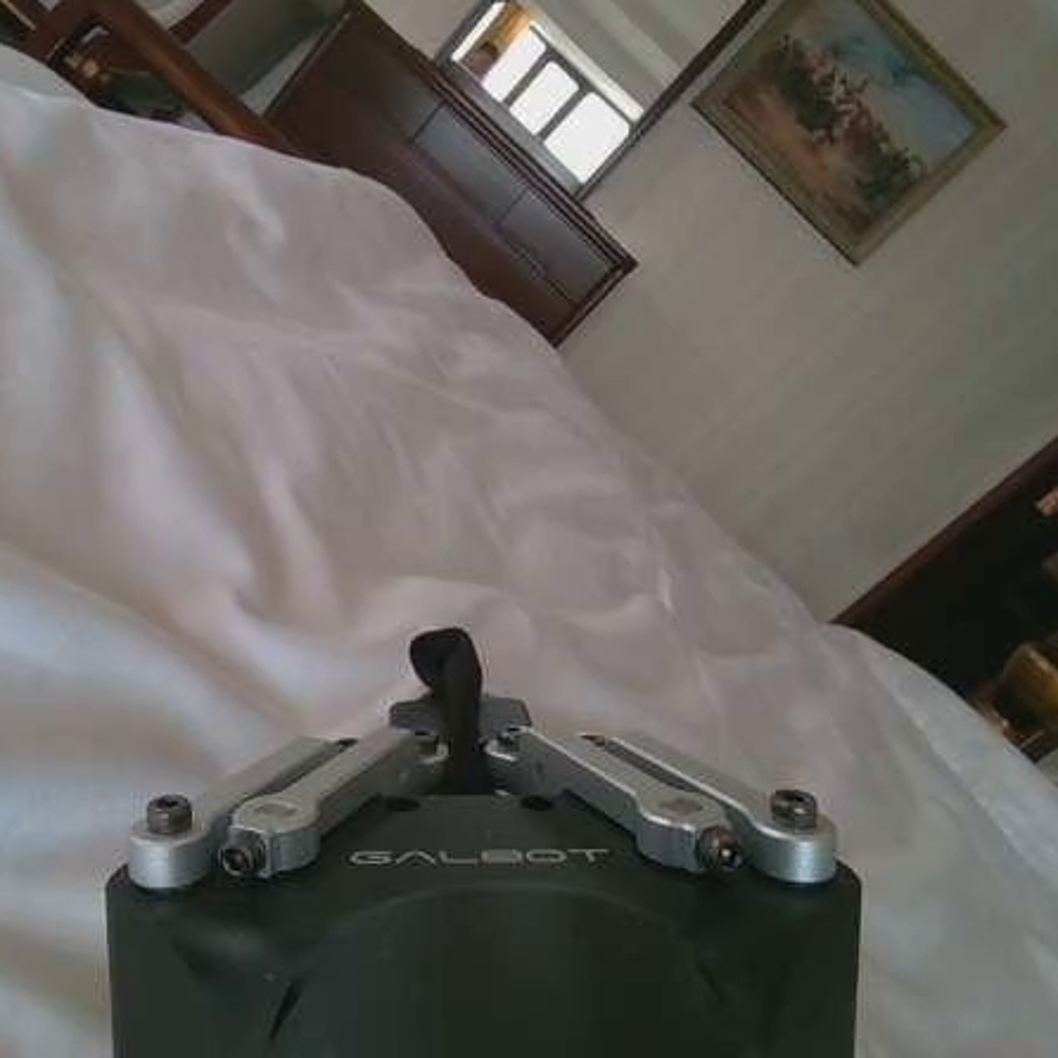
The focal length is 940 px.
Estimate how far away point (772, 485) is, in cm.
349.1
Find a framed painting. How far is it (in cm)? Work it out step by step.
Position in the image: (836, 98)
Endpoints: (762, 24), (931, 194)
Span in pixels = √((931 − 762)² + (194 − 24)²) = 240 px
Physical span ≈ 80.6 cm
Distance = focal length × physical span / span in pixels = 940 × 80.6 / 240 = 315.7 cm
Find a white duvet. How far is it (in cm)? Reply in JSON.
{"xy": [77, 440], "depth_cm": 23.2}
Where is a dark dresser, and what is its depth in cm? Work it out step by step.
Position in the image: (366, 107)
Endpoints: (310, 57), (594, 305)
Span in pixels = √((594 − 310)² + (305 − 57)²) = 377 px
Physical span ≈ 114.4 cm
Distance = focal length × physical span / span in pixels = 940 × 114.4 / 377 = 285.2 cm
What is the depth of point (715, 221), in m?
3.248
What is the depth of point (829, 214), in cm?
319.1
